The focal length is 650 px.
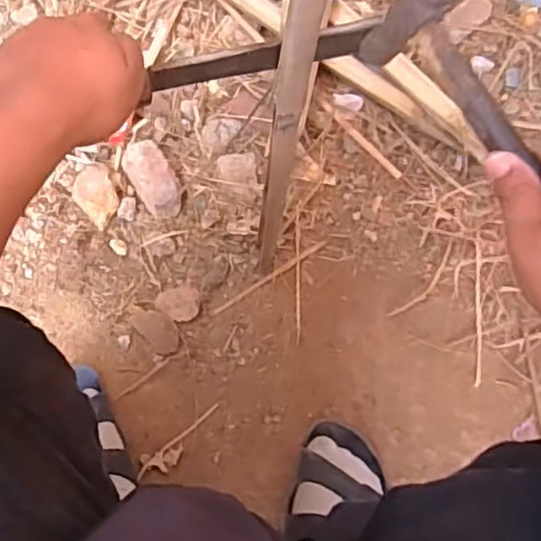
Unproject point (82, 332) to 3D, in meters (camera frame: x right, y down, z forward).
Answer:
(-0.258, 0.083, 0.869)

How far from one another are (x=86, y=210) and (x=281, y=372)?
1.117 feet

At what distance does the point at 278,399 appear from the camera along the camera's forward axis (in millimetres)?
868

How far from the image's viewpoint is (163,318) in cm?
85.9

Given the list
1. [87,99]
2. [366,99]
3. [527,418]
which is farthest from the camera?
[366,99]

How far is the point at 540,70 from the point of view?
40.22 inches

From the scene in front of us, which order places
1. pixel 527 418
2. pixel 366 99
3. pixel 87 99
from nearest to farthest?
pixel 87 99, pixel 527 418, pixel 366 99

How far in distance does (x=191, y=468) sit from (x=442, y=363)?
0.343 metres

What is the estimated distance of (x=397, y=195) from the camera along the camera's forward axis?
3.104 ft

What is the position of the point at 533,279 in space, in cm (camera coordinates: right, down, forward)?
(12.7, 0.1, 35.8)

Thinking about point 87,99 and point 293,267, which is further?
point 293,267

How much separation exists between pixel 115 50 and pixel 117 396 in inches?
22.85

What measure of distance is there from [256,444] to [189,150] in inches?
16.02

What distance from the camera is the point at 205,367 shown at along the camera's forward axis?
86.9 centimetres

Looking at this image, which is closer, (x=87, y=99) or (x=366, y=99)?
(x=87, y=99)

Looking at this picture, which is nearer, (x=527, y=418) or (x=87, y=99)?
(x=87, y=99)

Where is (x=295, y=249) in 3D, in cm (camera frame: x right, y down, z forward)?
(2.8, -3.4, 92.1)

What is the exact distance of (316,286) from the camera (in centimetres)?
91.2

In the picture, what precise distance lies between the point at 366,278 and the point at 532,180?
543 millimetres

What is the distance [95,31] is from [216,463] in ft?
1.996

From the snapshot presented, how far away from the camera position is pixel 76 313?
87.4 cm

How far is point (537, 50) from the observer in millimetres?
1030

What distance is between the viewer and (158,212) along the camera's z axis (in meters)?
0.877
